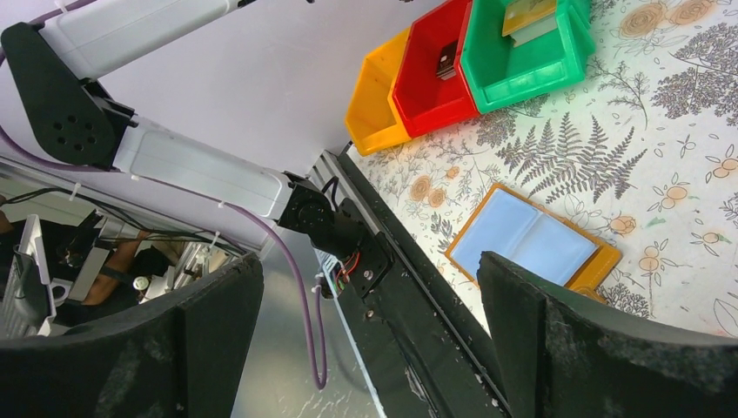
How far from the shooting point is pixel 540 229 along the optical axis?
0.358 m

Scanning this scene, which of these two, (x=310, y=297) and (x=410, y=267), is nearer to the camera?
(x=410, y=267)

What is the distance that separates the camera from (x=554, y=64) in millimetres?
377

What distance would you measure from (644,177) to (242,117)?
2.175ft

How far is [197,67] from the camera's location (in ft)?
2.182

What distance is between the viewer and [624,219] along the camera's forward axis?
0.314 m

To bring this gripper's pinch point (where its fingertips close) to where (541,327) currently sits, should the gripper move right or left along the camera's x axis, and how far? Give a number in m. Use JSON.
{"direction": "right", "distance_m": 0.044}

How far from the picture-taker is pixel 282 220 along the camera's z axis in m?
0.498

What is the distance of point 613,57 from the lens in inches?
15.01

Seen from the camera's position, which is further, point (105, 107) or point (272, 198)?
point (272, 198)

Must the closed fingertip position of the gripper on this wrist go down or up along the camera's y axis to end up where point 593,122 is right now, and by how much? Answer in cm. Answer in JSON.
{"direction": "up", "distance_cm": 10.9}

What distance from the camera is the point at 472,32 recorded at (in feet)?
1.468

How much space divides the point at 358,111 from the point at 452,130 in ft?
0.587

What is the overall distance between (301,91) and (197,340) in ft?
2.357

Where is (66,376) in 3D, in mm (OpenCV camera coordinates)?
(-45, 24, 55)

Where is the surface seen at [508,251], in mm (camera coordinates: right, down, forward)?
(136, 38, 375)

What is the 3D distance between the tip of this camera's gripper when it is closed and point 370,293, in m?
0.382

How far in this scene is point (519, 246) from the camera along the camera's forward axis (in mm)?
368

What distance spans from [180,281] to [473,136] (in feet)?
3.867

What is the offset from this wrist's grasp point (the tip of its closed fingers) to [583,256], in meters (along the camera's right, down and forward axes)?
(0.177, 0.018, 0.163)

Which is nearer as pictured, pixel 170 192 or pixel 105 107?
pixel 105 107

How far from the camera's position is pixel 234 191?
460 mm

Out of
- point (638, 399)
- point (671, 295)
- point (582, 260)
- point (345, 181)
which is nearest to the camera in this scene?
point (638, 399)

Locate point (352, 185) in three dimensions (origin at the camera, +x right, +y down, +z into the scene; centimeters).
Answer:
(-3.7, -4.9, 68.0)

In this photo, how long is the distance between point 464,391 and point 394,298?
15.0 cm

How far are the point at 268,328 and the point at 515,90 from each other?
58.1 cm

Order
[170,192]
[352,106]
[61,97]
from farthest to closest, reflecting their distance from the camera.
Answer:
1. [170,192]
2. [352,106]
3. [61,97]
